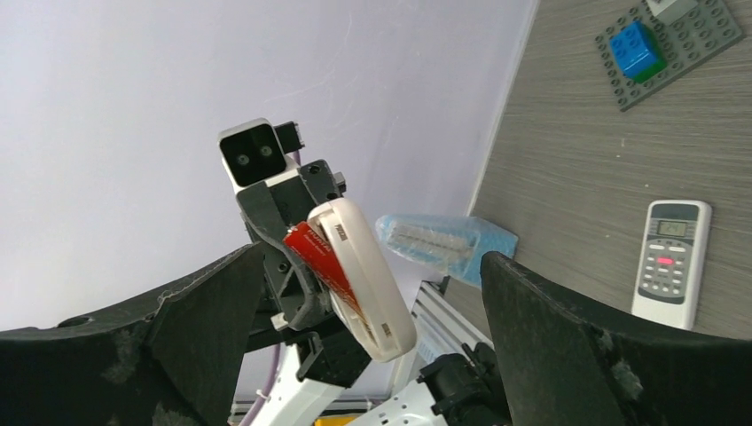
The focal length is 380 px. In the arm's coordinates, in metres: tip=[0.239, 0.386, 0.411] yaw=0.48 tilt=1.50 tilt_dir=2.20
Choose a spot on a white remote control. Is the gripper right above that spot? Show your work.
White remote control: at (677, 224)
Going straight down, the gripper lands at: (370, 257)
Offset right in the image ~ -0.043 m (measured parallel to the ground, though from here the point appears right of the landing spot)
Offset up in the image ~ 0.128 m
Image right, in the arm's axes = (cos(yaw), sin(yaw)) = (cos(0.48), sin(0.48)) = (0.887, 0.462)
Image up, in the arm's axes = (-sin(yaw), cos(yaw)) = (-0.462, 0.887)
Move = offset right * image right + offset up * image up = -0.043 * (0.887, 0.462) + 0.128 * (-0.462, 0.887) = (-0.097, 0.094) m
Target = tip + move = (0.239, 0.386) + (-0.097, 0.094) = (0.142, 0.480) m
Distance to move = sqrt((-0.097)**2 + 0.094**2) = 0.135 m
Lined up (within 0.02 m)? 0.135 >= 0.02, so no
